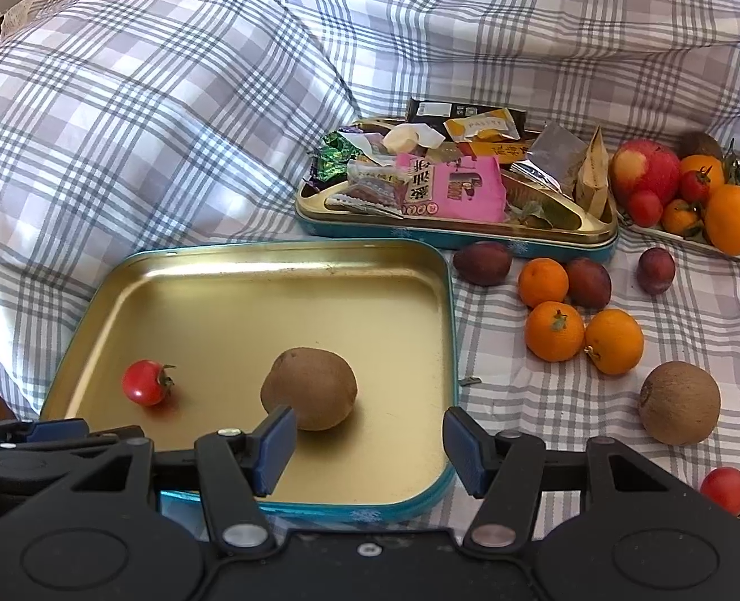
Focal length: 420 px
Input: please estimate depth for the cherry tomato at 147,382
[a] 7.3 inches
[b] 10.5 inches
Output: b
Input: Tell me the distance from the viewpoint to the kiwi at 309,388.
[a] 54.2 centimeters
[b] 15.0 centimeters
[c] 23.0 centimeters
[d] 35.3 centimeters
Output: c
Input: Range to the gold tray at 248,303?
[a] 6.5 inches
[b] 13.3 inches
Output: b
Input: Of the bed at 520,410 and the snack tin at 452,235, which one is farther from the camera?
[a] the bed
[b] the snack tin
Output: b
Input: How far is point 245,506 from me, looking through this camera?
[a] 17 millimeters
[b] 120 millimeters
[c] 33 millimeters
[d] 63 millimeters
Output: d
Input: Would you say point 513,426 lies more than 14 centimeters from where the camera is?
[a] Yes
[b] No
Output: a
